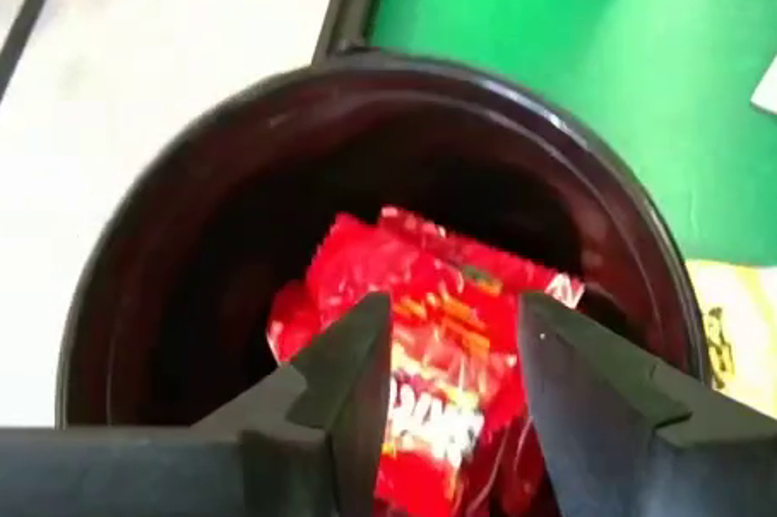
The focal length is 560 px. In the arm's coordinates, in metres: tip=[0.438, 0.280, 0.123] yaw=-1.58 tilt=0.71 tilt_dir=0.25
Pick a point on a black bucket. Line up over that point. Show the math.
Black bucket: pixel (370, 130)
Spot straight below the gripper: (505, 369)
Offset right in the picture ≈ -0.030 m
Offset up in the picture ≈ 0.061 m
Picture right, in the arm's axes = (cos(yaw), sin(yaw)) = (cos(-1.58), sin(-1.58)) = (-0.009, -1.000)
Picture up, in the arm's axes = (-sin(yaw), cos(yaw)) = (1.000, -0.009)
Move = offset right × picture right + offset up × picture up = -0.030 × (-0.009, -1.000) + 0.061 × (1.000, -0.009) = (0.061, 0.029) m
Target = tip + move = (0.438, 0.280) + (0.061, 0.029) = (0.499, 0.309) m
Distance to move = √(0.061² + 0.029²) = 0.068 m
Lined up before the move (within 0.02 m)? 0.068 ≥ 0.02, so no
